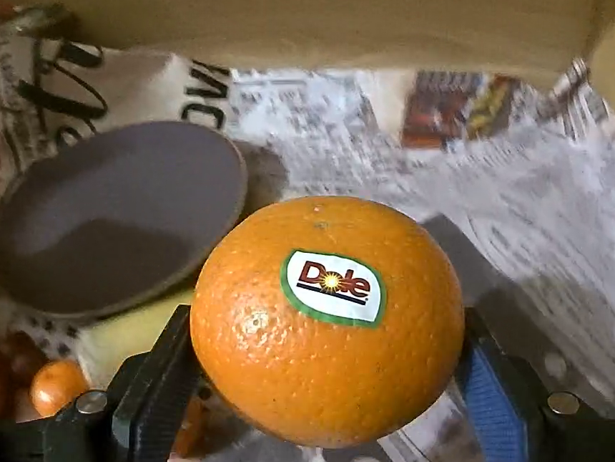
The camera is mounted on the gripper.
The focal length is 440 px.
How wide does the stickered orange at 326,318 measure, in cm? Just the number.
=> 6.0
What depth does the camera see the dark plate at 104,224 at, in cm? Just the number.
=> 28.1
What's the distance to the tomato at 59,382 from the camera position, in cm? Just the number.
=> 16.1
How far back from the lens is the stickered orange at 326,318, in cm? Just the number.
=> 8.0
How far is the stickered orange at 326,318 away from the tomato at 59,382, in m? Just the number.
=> 0.155
